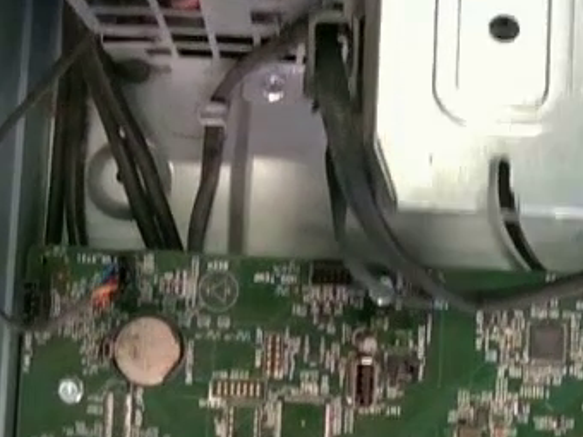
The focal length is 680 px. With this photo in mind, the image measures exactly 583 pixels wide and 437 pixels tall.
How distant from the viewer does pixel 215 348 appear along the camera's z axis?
8.18 inches

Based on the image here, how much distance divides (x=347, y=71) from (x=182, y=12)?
5.5cm

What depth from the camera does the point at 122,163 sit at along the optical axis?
0.22 m

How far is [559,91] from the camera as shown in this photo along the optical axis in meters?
0.13

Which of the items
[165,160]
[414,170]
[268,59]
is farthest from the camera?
[165,160]

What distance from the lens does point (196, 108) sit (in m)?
0.23

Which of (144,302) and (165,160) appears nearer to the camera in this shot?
(144,302)

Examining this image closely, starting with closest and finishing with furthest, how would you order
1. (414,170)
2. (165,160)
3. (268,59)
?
(414,170) → (268,59) → (165,160)

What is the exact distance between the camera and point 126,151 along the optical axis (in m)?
0.22

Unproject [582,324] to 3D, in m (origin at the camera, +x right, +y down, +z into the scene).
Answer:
(0.090, 0.033, 0.213)

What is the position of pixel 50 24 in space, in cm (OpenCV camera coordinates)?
(-7.5, -6.0, 21.2)

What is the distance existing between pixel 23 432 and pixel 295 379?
0.281ft

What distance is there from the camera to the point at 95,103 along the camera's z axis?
22.2cm

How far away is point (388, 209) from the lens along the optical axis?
138 millimetres

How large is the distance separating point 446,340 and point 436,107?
100mm

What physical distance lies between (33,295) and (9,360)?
0.071 ft

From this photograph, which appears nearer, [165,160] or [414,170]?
[414,170]

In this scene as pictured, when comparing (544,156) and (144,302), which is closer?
(544,156)

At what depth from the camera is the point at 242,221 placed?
0.23 meters

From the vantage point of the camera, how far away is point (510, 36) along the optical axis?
135 mm

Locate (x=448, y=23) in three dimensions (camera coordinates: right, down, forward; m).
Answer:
(0.030, -0.037, 0.133)

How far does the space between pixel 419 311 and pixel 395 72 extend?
99 millimetres

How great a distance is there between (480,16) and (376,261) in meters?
0.09
